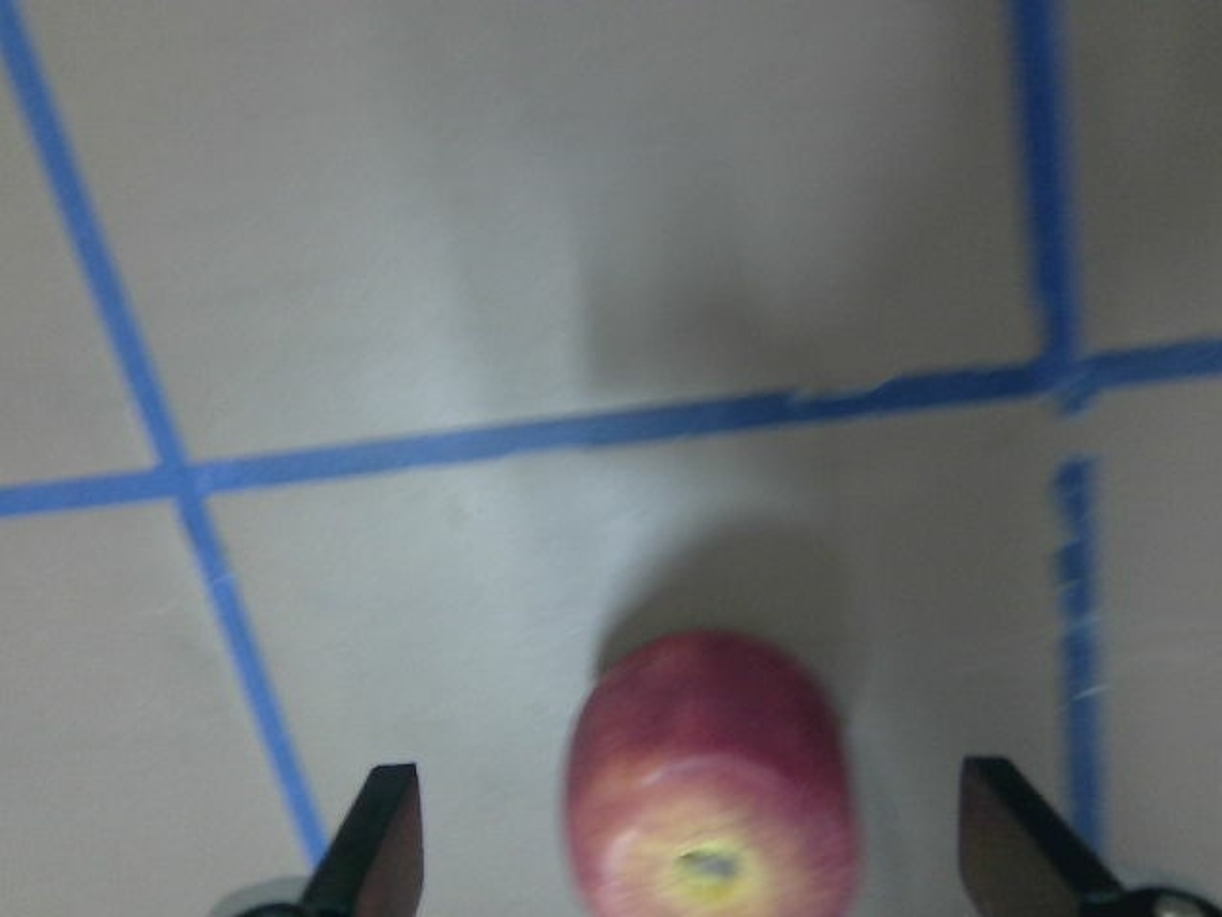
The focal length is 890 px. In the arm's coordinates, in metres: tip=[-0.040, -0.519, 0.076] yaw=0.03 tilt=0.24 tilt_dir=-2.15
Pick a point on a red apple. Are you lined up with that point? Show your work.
Red apple: at (711, 784)
Going straight down, the gripper lands at: (706, 573)
Error right in the image ~ 0.003 m
Error up in the image ~ -0.024 m
Image right, in the arm's axes = (cos(yaw), sin(yaw)) = (cos(0.03), sin(0.03)) = (1.000, 0.030)
Image up, in the arm's axes = (-sin(yaw), cos(yaw)) = (-0.030, 1.000)
Move = error right * image right + error up * image up = 0.003 * (1.000, 0.030) + (-0.024) * (-0.030, 1.000) = (0.004, -0.024) m
New position = tip + move = (-0.040, -0.519) + (0.004, -0.024) = (-0.036, -0.543) m
Length of the move = sqrt(0.004**2 + (-0.024)**2) = 0.024 m
Lined up (within 0.02 m)? 0.024 >= 0.02, so no
